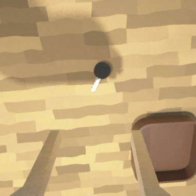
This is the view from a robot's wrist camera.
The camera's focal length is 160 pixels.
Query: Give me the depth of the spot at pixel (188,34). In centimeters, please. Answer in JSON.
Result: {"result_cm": 22.1}
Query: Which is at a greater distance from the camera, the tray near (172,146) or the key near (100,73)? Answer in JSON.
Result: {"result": "tray"}
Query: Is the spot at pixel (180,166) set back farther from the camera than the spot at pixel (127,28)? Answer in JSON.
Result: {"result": true}
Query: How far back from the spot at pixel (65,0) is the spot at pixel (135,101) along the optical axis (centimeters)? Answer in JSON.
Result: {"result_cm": 4.3}
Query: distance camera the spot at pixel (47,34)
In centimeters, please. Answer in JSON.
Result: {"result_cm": 21.8}
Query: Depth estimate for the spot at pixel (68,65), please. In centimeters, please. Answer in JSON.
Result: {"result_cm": 23.1}
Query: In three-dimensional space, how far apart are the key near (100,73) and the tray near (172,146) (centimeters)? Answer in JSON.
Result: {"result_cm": 18.0}
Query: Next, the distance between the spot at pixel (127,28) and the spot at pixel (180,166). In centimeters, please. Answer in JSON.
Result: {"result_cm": 25.7}
